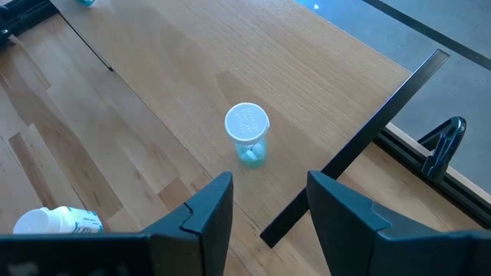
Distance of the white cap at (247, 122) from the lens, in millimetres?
About 153 millimetres.

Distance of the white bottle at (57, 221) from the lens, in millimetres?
About 272 millimetres.

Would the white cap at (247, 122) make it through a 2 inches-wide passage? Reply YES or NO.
YES.

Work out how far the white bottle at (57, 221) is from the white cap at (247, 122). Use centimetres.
About 26 centimetres.

